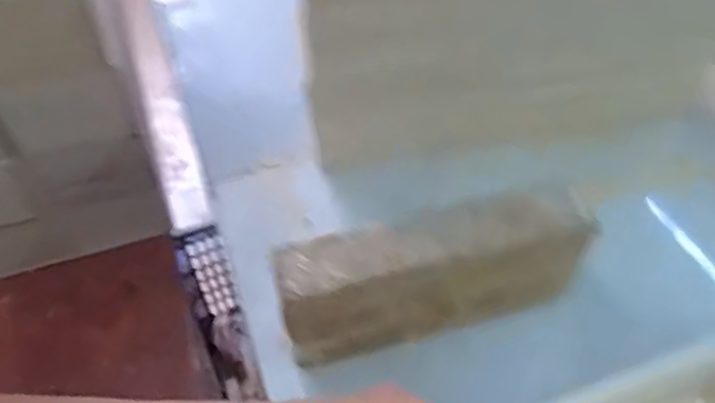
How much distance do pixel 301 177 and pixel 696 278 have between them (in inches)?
13.37

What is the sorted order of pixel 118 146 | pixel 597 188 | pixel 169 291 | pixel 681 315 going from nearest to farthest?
pixel 681 315
pixel 597 188
pixel 118 146
pixel 169 291

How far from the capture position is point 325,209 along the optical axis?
1.949 ft

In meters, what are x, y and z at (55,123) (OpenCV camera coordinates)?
(-0.300, -0.078, 0.683)

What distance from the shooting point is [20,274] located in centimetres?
81.2

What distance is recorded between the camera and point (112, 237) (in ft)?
2.70

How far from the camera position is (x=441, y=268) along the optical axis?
0.44 m

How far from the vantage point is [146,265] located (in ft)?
2.69

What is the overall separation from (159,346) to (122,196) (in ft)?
0.60

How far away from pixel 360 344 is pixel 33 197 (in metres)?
0.45

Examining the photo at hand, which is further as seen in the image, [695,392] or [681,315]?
[681,315]

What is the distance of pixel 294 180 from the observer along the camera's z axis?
0.59 meters

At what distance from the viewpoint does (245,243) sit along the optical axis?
1.926ft

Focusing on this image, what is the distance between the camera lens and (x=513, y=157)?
2.077 feet

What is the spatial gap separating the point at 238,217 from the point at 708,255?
0.40 metres

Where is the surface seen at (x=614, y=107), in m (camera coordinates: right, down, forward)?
(0.233, -0.085, 0.621)

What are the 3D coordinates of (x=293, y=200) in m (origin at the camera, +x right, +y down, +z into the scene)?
(-0.055, 0.000, 0.591)

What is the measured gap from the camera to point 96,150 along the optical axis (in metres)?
0.72

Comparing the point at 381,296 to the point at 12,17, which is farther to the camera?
the point at 12,17

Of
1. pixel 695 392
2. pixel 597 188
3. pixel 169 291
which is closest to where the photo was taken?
pixel 695 392

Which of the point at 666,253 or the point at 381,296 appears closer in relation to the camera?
the point at 381,296

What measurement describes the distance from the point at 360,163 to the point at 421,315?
0.17 meters

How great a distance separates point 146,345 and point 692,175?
0.62 metres
